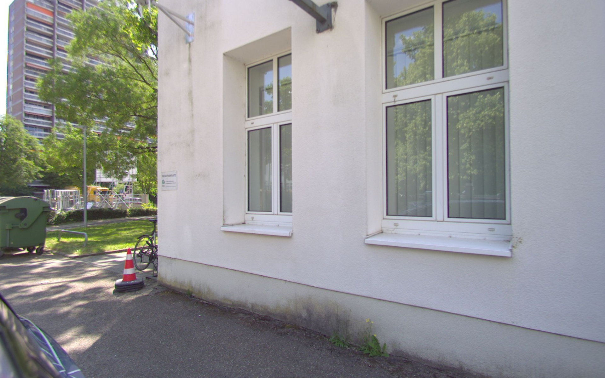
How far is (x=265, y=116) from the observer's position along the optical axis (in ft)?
13.9

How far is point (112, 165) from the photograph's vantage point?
60.2ft

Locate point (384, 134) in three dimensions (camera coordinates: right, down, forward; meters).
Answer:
(0.89, -0.54, 3.24)

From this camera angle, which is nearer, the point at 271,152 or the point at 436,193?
the point at 436,193

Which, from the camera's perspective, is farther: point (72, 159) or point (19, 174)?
point (19, 174)

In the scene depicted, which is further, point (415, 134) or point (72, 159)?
point (72, 159)

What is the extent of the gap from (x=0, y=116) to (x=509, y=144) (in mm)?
59704

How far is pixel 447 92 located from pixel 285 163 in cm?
209

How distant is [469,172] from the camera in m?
3.17

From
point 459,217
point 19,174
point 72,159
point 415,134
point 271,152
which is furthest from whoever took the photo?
point 19,174

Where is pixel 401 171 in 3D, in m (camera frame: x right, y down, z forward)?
(1.07, -0.16, 3.25)

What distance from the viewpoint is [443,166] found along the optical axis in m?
2.94

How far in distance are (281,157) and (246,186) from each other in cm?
70

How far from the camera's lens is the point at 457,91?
287cm

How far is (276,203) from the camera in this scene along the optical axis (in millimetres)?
4815

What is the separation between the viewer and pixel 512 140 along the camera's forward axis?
3.10m

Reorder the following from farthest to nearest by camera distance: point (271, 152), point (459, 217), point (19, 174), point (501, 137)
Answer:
point (19, 174), point (271, 152), point (501, 137), point (459, 217)

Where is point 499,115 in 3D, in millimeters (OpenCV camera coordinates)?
(2016, -706, 3147)

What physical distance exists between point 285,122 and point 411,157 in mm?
1586

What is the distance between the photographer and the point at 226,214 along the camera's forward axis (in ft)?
13.5

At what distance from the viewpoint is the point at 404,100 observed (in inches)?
124

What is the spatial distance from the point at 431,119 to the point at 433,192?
0.79 m

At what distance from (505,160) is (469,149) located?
1.12ft
